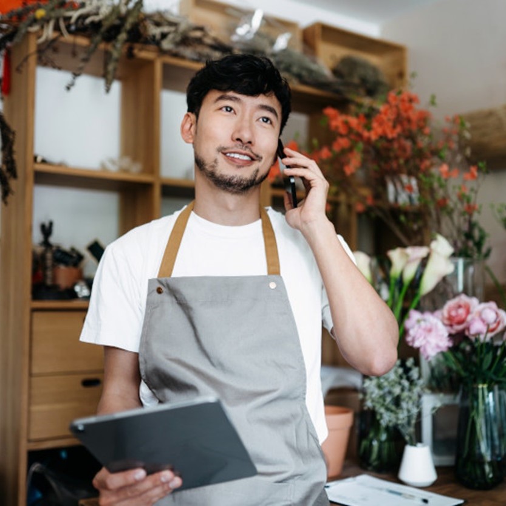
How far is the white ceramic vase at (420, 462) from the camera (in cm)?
181.2
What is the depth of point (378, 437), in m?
1.939
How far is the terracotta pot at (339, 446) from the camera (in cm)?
189.7
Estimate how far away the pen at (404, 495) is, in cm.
168.2
